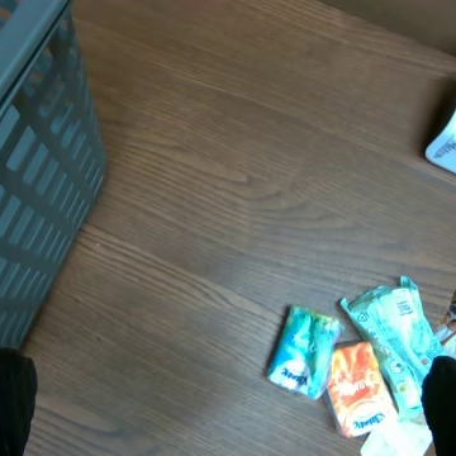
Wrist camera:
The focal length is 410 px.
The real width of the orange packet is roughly 51 mm.
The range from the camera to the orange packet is 372 mm.
